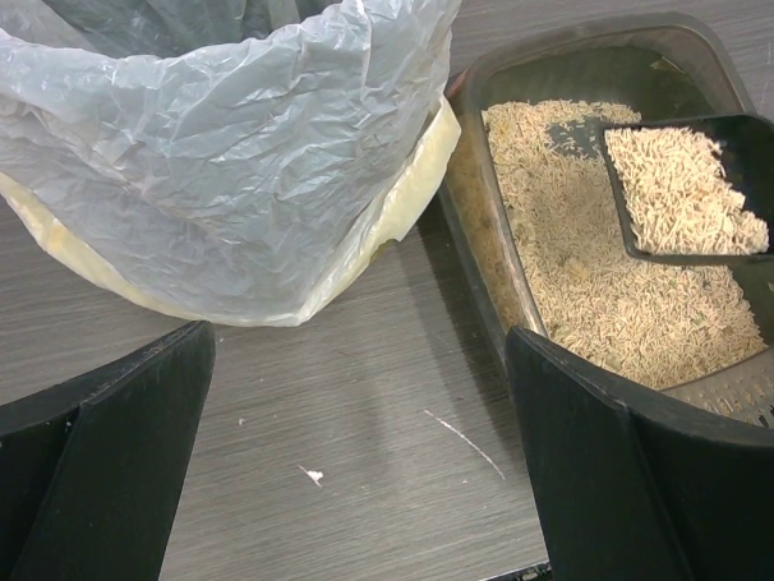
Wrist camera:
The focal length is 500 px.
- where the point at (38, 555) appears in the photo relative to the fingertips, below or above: below
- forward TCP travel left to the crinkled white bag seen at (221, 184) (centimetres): 5.5
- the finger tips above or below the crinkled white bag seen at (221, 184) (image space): below
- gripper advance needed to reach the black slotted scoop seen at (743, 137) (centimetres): 19.3
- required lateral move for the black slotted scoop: right
